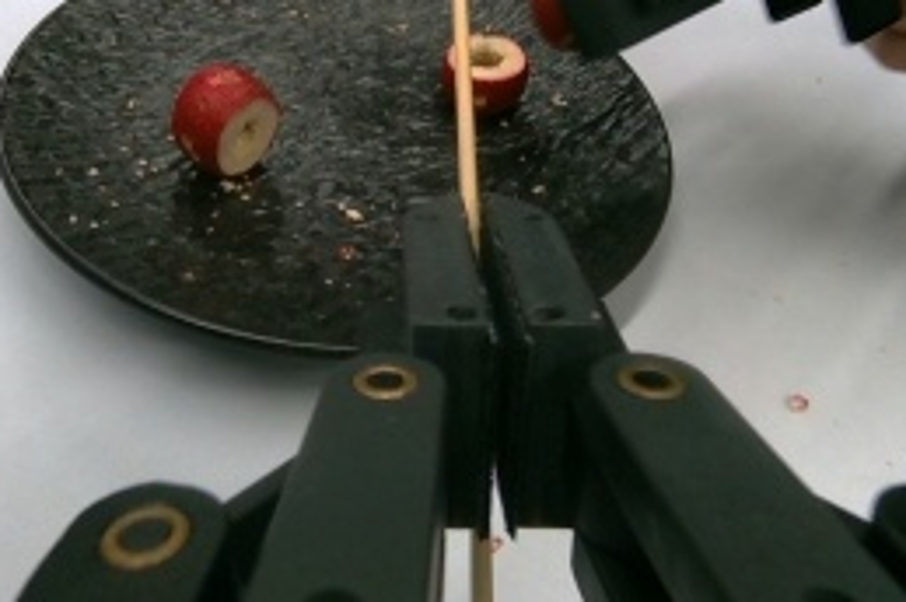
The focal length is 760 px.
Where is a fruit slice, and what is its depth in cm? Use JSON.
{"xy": [229, 110], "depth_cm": 20.7}
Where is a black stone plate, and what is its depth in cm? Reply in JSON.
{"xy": [257, 257], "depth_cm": 20.0}
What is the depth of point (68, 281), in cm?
20.4
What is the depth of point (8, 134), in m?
0.206
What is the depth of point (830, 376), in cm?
21.4
